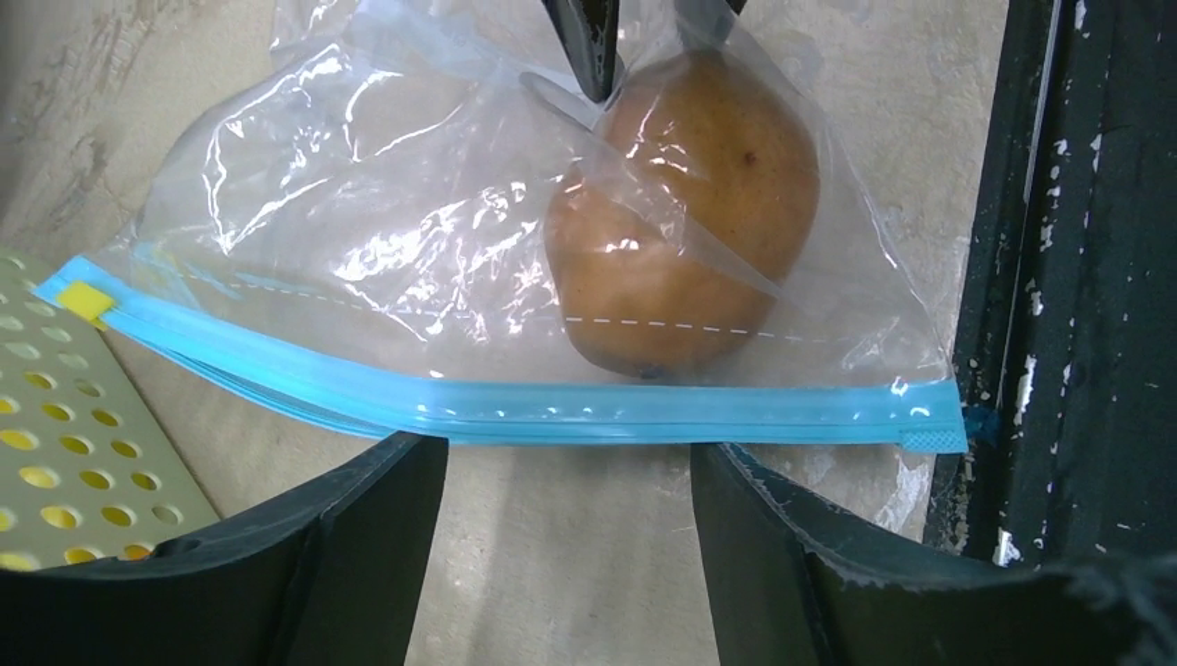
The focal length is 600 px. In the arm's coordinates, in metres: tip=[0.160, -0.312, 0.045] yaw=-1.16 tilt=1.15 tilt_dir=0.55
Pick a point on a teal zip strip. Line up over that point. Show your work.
Teal zip strip: at (344, 396)
Where the gripper would land: (566, 434)
Error right in the picture: about -0.038 m
Error up in the picture: about 0.005 m
Picture right, in the arm's axes = (cos(yaw), sin(yaw)) = (cos(-1.16), sin(-1.16)) = (0.399, -0.917)
Picture up, in the arm's axes = (-sin(yaw), cos(yaw)) = (0.917, 0.399)
Move = error right * picture right + error up * picture up = -0.038 * (0.399, -0.917) + 0.005 * (0.917, 0.399) = (-0.011, 0.037) m
Goal = tip + move = (0.160, -0.312) + (-0.011, 0.037) = (0.149, -0.275) m
Length of the move = sqrt((-0.011)^2 + 0.037^2) = 0.039 m
Already lined up (within 0.02 m)? 0.039 >= 0.02, so no
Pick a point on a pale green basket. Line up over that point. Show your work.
Pale green basket: at (100, 491)
Where the gripper would land: (566, 434)
Error right in the picture: about -0.138 m
Error up in the picture: about -0.014 m
Picture right, in the arm's axes = (cos(yaw), sin(yaw)) = (cos(-1.16), sin(-1.16)) = (0.399, -0.917)
Picture up, in the arm's axes = (-sin(yaw), cos(yaw)) = (0.917, 0.399)
Move = error right * picture right + error up * picture up = -0.138 * (0.399, -0.917) + (-0.014) * (0.917, 0.399) = (-0.068, 0.121) m
Goal = tip + move = (0.160, -0.312) + (-0.068, 0.121) = (0.092, -0.191) m
Length of the move = sqrt((-0.068)^2 + 0.121^2) = 0.139 m
Already lined up (within 0.02 m)? 0.139 >= 0.02, so no
